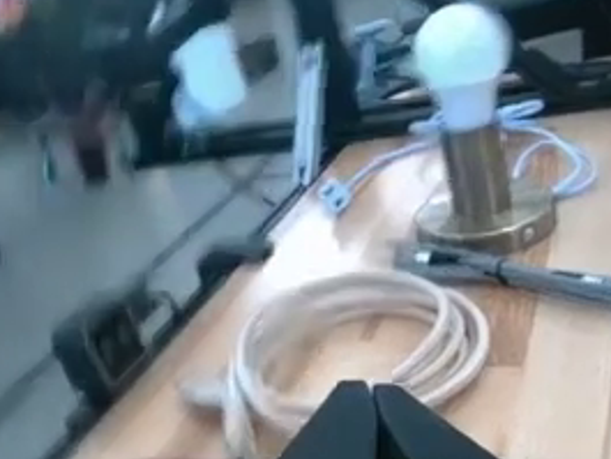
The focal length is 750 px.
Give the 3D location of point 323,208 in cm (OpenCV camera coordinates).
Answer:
(1.5, -1.6, 61.8)

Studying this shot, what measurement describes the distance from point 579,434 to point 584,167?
0.290m

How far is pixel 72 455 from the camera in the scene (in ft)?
1.289

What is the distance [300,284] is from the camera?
0.465m

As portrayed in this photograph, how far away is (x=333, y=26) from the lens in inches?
29.89

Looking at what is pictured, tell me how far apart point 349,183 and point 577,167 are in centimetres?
18.6

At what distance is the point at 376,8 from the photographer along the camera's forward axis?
2.502 feet

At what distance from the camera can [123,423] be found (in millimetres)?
405

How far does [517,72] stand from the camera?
2.353ft

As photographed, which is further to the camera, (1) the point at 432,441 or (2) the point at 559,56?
(2) the point at 559,56

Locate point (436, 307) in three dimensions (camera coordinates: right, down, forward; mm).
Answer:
(73, 44, 416)

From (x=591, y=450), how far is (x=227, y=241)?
356 millimetres

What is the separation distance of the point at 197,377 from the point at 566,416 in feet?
0.637

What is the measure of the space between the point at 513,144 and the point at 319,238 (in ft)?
0.604

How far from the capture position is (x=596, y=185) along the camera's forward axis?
0.523m

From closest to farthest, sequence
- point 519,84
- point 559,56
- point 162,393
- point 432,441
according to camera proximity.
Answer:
point 432,441
point 162,393
point 519,84
point 559,56

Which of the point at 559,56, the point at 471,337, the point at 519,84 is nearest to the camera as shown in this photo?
the point at 471,337

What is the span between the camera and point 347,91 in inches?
30.77

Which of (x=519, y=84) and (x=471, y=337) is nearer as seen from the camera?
(x=471, y=337)

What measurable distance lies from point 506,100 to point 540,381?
0.430 m

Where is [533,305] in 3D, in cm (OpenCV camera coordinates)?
(12.4, 4.2, 40.5)

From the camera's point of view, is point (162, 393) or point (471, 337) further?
point (162, 393)

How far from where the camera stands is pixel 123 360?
45.5 centimetres
